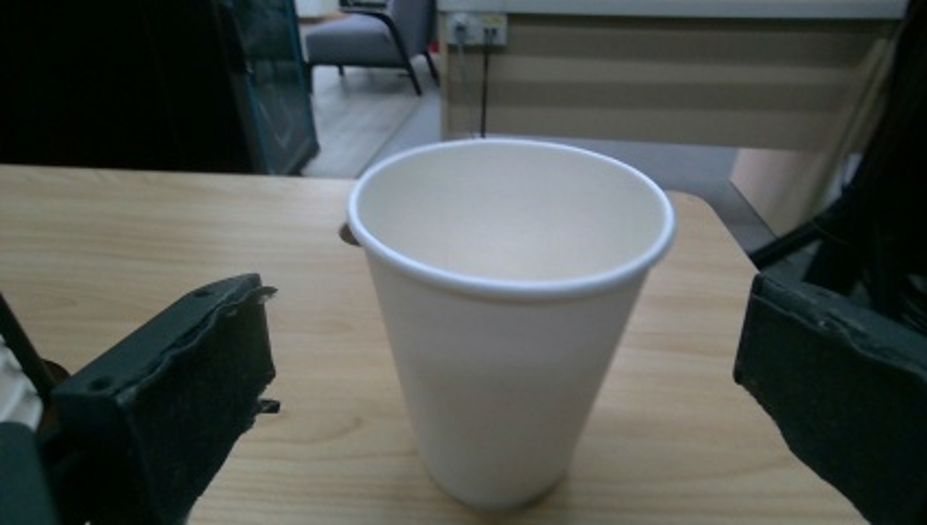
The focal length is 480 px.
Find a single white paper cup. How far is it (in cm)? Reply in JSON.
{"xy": [508, 318], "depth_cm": 10.4}
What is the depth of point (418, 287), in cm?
10.8
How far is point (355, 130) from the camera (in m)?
2.61
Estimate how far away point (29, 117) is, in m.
1.17
